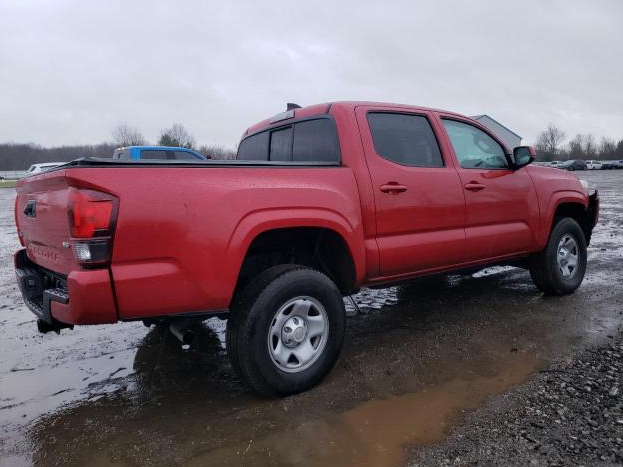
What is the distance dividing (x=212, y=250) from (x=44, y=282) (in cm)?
145

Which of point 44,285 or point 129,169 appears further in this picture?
point 44,285

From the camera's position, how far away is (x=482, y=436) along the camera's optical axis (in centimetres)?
247

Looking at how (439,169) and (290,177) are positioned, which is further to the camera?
(439,169)

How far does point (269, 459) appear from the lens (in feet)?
7.73

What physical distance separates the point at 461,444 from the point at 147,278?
1887 millimetres

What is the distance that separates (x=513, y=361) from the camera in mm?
3403

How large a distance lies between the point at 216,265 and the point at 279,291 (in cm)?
44

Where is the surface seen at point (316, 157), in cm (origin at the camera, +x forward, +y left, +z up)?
(368, -4, 61)

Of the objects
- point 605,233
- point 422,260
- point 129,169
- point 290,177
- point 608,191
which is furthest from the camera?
point 608,191

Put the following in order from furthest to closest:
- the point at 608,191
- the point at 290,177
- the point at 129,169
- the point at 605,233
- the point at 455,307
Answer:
the point at 608,191 > the point at 605,233 > the point at 455,307 > the point at 290,177 > the point at 129,169

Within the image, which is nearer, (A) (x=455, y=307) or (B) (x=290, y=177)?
(B) (x=290, y=177)

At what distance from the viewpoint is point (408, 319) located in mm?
4500

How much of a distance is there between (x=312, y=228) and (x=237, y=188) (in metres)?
0.71

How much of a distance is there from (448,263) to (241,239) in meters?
2.05

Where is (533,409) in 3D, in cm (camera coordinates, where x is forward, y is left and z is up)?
(270, -130, -103)

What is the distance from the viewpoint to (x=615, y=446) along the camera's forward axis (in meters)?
2.32

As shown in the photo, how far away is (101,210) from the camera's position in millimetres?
2370

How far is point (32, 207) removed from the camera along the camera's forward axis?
3058 millimetres

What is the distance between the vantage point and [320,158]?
11.9 ft

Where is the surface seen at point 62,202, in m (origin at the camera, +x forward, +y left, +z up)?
(2.54, 1.37, 0.17)

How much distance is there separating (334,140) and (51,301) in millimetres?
2182

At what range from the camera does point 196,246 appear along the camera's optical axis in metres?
2.59
